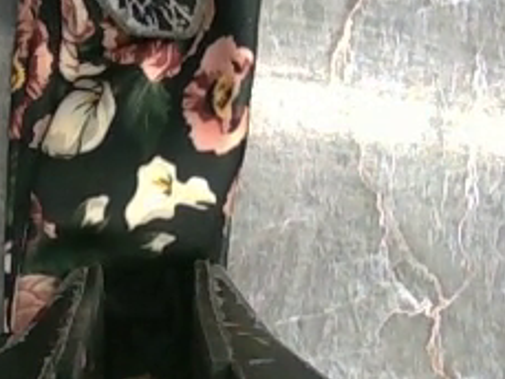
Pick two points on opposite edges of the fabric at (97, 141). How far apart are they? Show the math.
True size ≈ 4.2 cm
Opposite edges: (9, 132), (244, 156)
Apparent size = sqrt((244 - 9)^2 + (156 - 132)^2) = 236 px
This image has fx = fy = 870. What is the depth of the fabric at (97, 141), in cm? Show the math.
Depth = focal length * true size / apparent size = 870 * 4.2 / 236 = 15.5 cm
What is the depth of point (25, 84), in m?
0.15
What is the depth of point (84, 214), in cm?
14.4
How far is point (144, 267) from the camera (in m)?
0.14
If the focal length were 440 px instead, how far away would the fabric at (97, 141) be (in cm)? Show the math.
Depth = focal length * true size / apparent size = 440 * 4.2 / 236 = 7.8 cm
